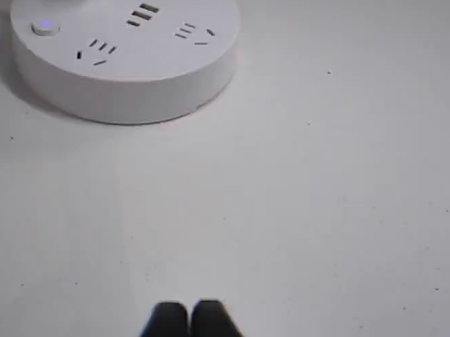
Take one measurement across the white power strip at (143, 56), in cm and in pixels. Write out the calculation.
True size: about 13.5 cm
Endpoints: (15, 56), (235, 56)
Size in the image = 235 - 15 = 220 px
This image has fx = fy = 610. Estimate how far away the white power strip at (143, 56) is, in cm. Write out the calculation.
Depth = focal length * true size / size in the image = 610 * 13.5 / 220 = 37.4 cm
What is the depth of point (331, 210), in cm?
33.5
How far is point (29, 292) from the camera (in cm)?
28.9
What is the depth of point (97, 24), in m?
0.380
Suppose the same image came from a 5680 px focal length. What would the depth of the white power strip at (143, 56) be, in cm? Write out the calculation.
Depth = focal length * true size / size in the image = 5680 * 13.5 / 220 = 348.5 cm
